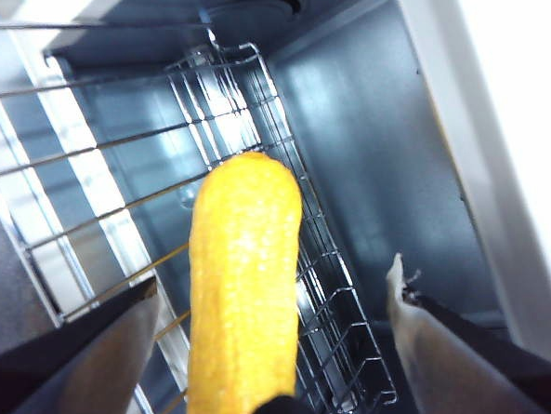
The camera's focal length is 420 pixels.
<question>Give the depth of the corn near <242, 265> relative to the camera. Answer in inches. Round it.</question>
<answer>6 in.</answer>
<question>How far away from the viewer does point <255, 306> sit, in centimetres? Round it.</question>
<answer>14 cm.</answer>
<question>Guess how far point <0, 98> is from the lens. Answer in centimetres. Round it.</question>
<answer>16 cm.</answer>
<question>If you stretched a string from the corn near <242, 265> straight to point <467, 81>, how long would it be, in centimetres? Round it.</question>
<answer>9 cm.</answer>
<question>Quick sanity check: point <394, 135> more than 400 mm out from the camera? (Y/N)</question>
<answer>N.</answer>
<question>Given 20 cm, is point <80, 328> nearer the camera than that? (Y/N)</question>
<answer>Y.</answer>
